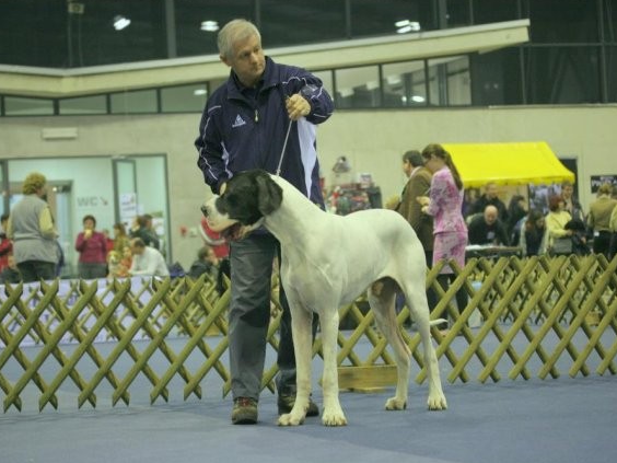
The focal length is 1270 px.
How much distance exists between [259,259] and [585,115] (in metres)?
21.3

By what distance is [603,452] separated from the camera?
4328 mm

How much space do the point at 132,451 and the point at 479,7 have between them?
2288 cm

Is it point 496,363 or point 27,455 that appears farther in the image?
point 496,363

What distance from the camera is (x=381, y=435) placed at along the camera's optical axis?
5074 millimetres

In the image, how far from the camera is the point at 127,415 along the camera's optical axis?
20.9 ft

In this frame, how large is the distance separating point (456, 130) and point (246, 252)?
19.4m

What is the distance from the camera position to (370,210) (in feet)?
19.6

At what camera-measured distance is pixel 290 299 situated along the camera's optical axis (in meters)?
5.49

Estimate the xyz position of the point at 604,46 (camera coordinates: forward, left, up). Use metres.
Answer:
(27.37, -6.38, 3.98)

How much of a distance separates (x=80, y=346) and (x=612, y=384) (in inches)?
117

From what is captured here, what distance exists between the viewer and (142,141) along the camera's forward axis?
2265cm

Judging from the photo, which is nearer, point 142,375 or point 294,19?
point 142,375

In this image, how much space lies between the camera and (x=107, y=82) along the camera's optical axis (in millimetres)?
22070

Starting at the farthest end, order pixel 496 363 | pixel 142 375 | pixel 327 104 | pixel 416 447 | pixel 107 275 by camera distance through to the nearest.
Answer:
pixel 107 275 → pixel 142 375 → pixel 496 363 → pixel 327 104 → pixel 416 447

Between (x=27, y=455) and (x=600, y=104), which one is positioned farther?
(x=600, y=104)

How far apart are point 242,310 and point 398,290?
0.89 meters

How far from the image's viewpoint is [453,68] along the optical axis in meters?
25.0

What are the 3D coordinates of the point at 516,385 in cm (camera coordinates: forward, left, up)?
(715, -117, -87)

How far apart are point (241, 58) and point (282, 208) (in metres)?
0.74

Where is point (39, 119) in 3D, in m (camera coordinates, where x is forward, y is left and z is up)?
(22.29, 4.74, 1.97)

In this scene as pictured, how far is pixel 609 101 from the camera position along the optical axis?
26885 millimetres

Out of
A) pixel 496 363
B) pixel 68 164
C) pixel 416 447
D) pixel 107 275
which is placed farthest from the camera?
pixel 68 164
